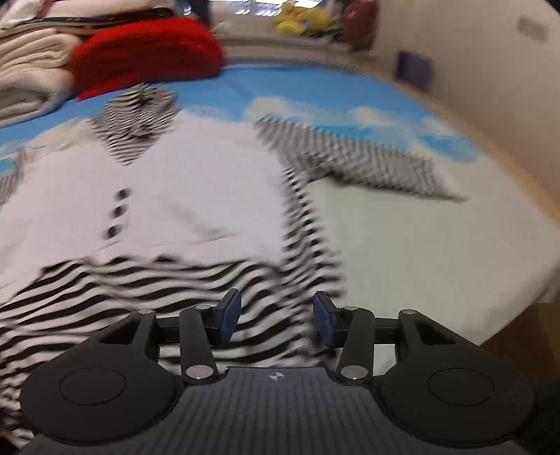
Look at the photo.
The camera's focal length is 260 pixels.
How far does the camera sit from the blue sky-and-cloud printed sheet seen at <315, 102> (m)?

0.683 m

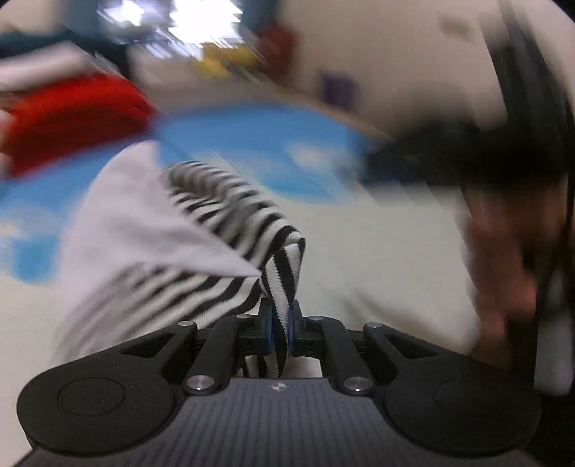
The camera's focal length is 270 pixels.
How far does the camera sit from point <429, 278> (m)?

0.383 m

